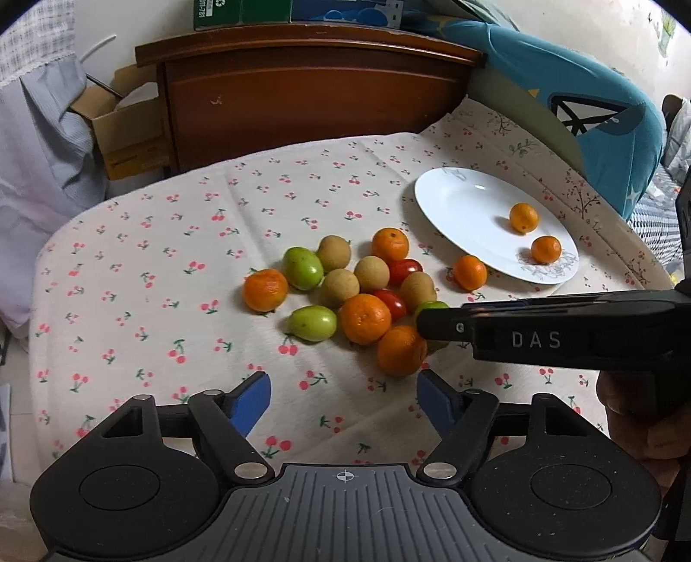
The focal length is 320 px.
Query: Between the white plate and the green fruit near [303, 270], which is at greater depth?
Result: The white plate is farther.
Query: Test: the green fruit near [303, 270] width greater than 6 centimetres? Reply YES or NO.
Result: NO
Query: What gripper opening do I need for the orange near [363, 314]?
Result: It measures about 3.2 centimetres.
